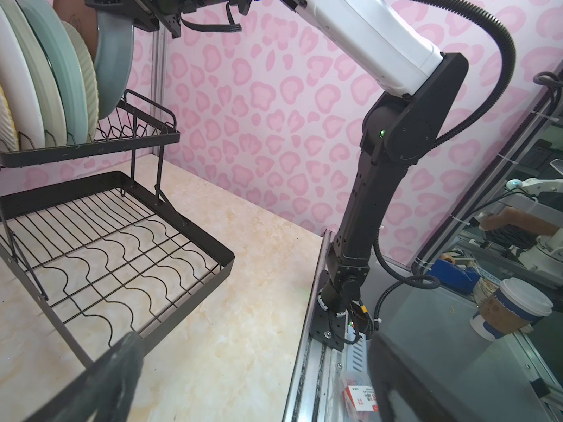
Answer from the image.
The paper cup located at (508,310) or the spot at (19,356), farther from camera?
the paper cup located at (508,310)
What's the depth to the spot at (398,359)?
approximately 8.1 centimetres
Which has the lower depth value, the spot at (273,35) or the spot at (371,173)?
the spot at (371,173)
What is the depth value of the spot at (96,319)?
approximately 35.5 centimetres
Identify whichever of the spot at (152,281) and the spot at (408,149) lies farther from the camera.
the spot at (152,281)
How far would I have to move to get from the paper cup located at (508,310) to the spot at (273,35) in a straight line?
approximately 87.9 centimetres
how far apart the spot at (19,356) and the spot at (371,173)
approximately 55.5 centimetres
